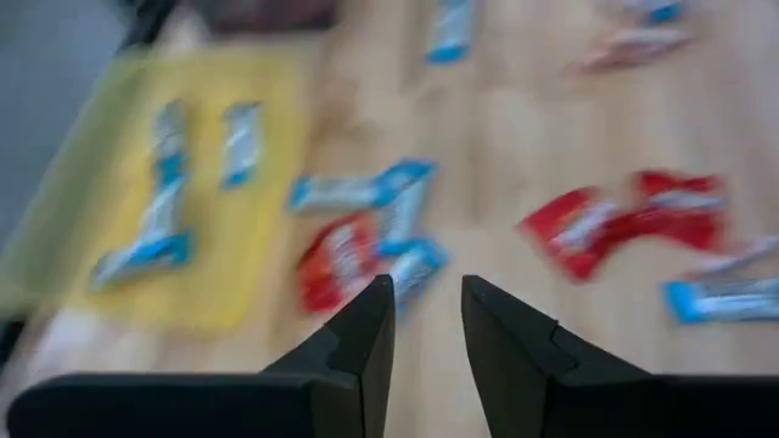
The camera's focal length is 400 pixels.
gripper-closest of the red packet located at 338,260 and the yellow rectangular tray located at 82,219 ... red packet
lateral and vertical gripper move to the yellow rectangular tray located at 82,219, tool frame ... left 309 mm, down 70 mm
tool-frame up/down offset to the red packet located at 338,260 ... down 91 mm
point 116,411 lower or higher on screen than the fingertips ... lower
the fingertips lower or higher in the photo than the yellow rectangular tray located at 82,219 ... lower
